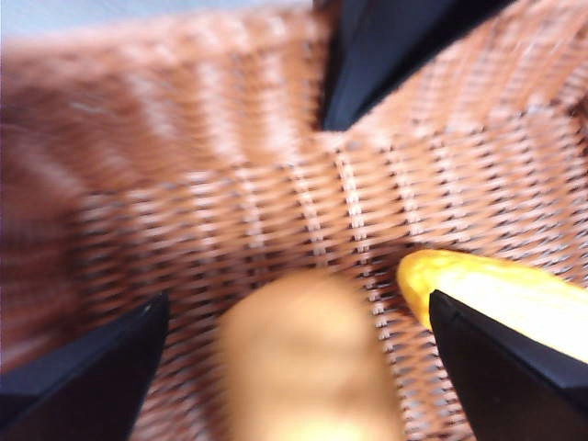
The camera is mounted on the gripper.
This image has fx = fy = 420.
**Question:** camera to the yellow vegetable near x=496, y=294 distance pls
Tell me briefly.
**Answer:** Close to 16.4 centimetres.

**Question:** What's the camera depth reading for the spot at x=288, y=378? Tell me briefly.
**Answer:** It's about 13.3 centimetres away.

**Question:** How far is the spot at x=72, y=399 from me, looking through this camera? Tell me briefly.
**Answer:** That's 8.4 centimetres.

